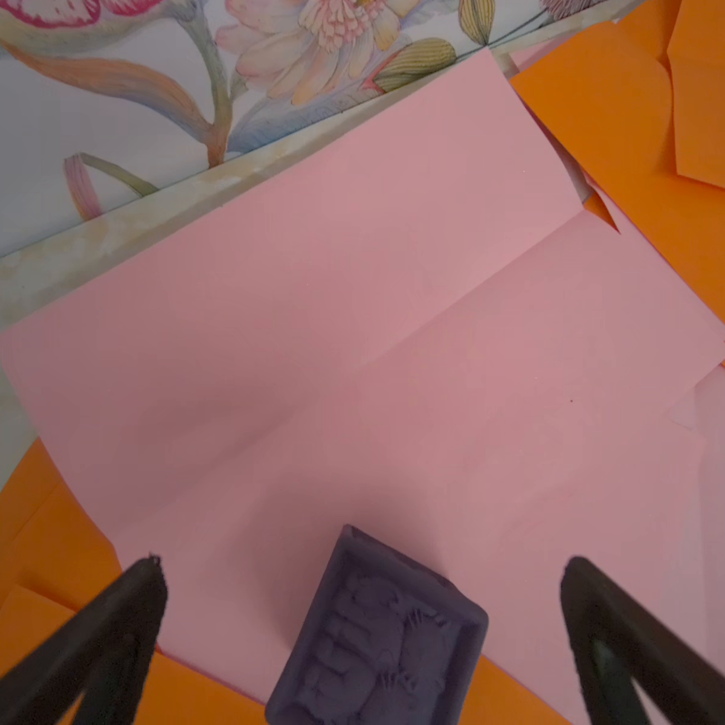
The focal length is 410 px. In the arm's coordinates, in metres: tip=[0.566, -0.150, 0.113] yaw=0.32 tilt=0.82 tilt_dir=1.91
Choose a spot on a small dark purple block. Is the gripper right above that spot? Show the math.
Small dark purple block: pixel (383, 658)
Going straight down, the gripper lands at: (367, 561)
Gap right in the image ≈ 0.005 m
Gap up in the image ≈ -0.026 m
Image right, in the arm's axes = (cos(yaw), sin(yaw)) = (cos(0.32), sin(0.32)) = (0.949, 0.315)
Image up, in the arm's axes = (-sin(yaw), cos(yaw)) = (-0.315, 0.949)
Move = gap right × image right + gap up × image up = 0.005 × (0.949, 0.315) + (-0.026) × (-0.315, 0.949) = (0.013, -0.023) m
Target = tip + move = (0.566, -0.150) + (0.013, -0.023) = (0.579, -0.173) m
Length of the move = √(0.013² + (-0.023)²) = 0.026 m
Lined up (within 0.02 m)? 0.026 ≥ 0.02, so no
